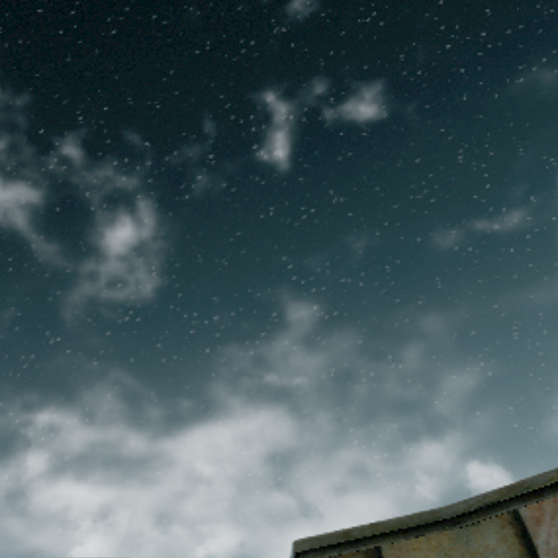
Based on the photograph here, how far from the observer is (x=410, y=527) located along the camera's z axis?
449cm

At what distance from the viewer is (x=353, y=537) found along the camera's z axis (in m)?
4.47

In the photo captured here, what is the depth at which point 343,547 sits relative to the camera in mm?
4481

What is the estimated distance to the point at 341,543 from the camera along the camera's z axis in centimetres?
447

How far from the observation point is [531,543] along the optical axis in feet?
14.0

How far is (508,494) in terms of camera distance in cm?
443
